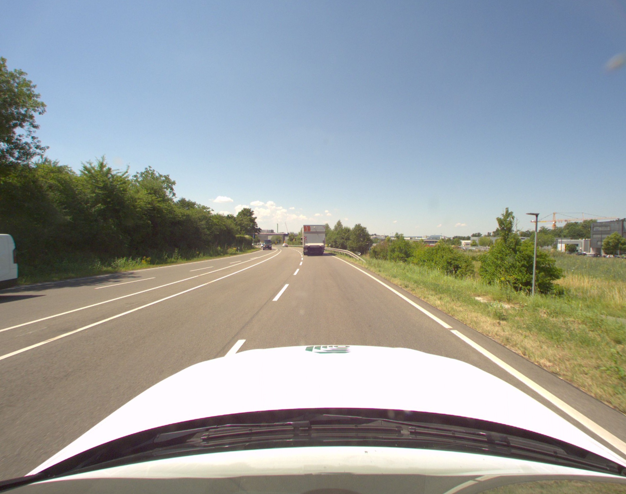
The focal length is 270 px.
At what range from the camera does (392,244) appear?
4468cm

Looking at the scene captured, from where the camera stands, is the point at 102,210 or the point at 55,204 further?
the point at 102,210

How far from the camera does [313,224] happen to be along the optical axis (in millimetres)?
31041

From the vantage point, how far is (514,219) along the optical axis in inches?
710

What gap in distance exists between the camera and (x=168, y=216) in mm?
28227

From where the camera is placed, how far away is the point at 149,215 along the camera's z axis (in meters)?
27.8

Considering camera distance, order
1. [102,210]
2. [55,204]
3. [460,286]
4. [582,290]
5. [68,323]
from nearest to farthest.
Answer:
1. [68,323]
2. [460,286]
3. [582,290]
4. [55,204]
5. [102,210]

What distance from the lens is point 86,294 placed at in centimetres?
906

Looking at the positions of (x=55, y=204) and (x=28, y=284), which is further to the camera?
(x=55, y=204)

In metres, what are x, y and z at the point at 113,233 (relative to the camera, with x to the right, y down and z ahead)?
(-15.22, -1.06, 21.56)

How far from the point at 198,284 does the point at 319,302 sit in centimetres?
591

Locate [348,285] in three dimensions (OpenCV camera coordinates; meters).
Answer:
(1.33, 1.38, 9.90)

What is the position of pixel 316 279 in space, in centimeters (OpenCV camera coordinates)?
(18, 138, 1178)

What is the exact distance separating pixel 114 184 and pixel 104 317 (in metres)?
20.1

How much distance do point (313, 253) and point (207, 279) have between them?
19.5 m

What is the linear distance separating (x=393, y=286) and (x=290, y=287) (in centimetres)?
357

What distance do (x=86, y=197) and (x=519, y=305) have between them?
25213 mm

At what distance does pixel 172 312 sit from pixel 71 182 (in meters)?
17.6

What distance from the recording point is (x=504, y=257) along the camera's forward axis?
721 inches

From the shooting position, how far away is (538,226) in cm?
1522

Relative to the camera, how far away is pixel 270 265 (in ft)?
63.8

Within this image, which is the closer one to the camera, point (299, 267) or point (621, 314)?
point (621, 314)

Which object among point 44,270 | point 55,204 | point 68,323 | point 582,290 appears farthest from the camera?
point 55,204
